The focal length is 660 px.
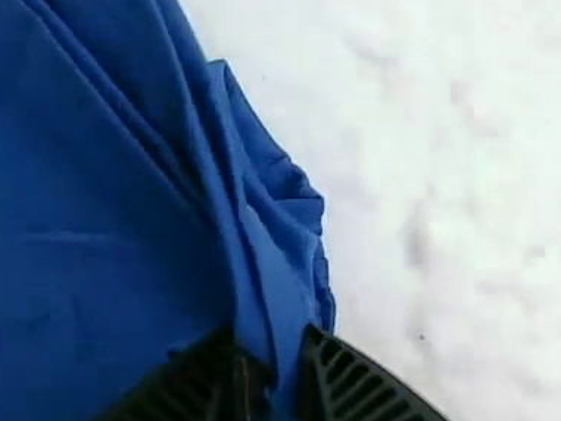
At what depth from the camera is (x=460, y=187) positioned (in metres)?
0.183

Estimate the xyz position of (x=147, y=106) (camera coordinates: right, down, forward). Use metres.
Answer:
(-0.032, -0.025, 0.167)

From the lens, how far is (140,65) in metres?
0.165

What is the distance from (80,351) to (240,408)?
0.084 m

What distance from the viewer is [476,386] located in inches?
7.65

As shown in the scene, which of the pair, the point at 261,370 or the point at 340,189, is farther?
the point at 340,189

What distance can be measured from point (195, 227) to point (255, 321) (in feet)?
0.154

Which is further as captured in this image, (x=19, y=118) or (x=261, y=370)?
(x=19, y=118)

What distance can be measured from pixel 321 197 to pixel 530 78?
64mm

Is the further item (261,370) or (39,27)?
(39,27)

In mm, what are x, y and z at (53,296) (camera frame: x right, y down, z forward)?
(-61, 23, 183)

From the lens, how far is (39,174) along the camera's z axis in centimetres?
17.7

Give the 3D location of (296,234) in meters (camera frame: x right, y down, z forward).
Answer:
(0.004, 0.006, 0.160)

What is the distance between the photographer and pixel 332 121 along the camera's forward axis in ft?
0.598

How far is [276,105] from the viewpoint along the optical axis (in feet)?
0.598

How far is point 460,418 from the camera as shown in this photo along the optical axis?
196 mm

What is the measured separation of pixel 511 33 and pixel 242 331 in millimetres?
109

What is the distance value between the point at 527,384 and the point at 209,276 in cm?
10.0

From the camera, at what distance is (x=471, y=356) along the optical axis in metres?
0.193

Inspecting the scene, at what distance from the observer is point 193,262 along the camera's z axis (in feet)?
0.571

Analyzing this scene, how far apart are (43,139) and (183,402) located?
96 millimetres
